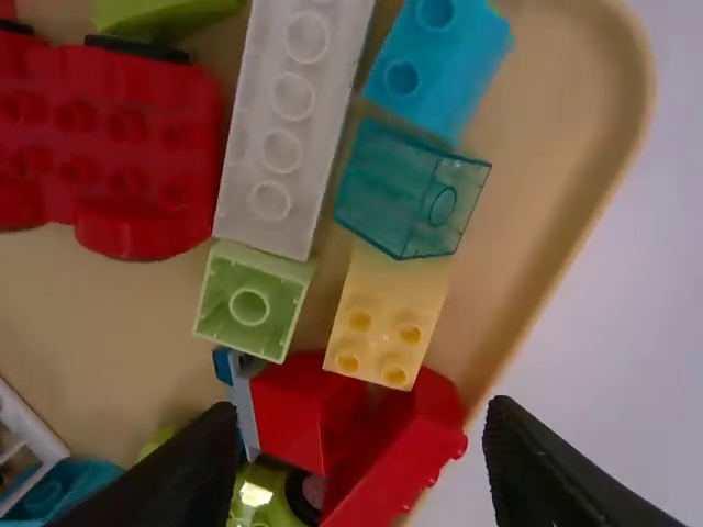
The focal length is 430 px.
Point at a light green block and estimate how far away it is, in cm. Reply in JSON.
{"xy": [252, 302], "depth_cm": 14.0}
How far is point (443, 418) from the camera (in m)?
0.143
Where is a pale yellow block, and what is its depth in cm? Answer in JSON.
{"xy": [389, 318], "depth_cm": 14.1}
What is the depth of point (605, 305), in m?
0.155
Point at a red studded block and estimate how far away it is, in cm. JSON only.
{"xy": [132, 143], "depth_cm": 12.4}
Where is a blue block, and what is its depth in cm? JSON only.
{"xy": [434, 66], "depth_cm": 10.4}
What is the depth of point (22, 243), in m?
0.164
